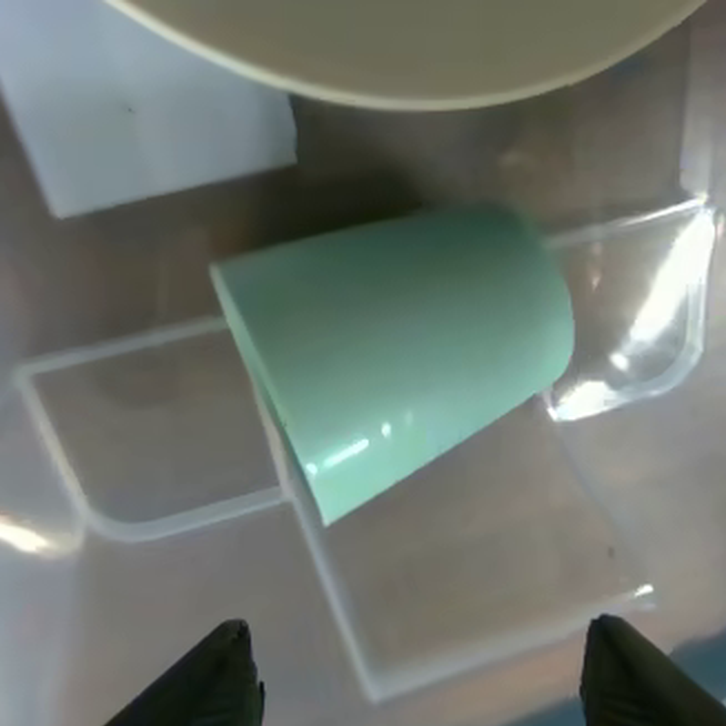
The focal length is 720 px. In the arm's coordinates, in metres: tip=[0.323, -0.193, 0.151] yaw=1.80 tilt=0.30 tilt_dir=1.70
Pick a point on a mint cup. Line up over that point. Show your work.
Mint cup: at (398, 318)
Going straight down, the gripper lands at: (313, 365)
Offset right in the picture ≈ 0.024 m
Offset up in the picture ≈ 0.006 m
Picture right, in the arm's axes = (cos(yaw), sin(yaw)) = (cos(1.80), sin(1.80)) = (-0.227, 0.974)
Picture up, in the arm's axes = (-sin(yaw), cos(yaw)) = (-0.974, -0.227)
Move = offset right · picture right + offset up · picture up = 0.024 · (-0.227, 0.974) + 0.006 · (-0.974, -0.227) = (-0.011, 0.022) m
New position = tip + move = (0.323, -0.193) + (-0.011, 0.022) = (0.312, -0.171) m
Distance to move = √((-0.011)² + 0.022²) = 0.025 m
Lined up before the move (within 0.02 m)? 0.025 ≥ 0.02, so no
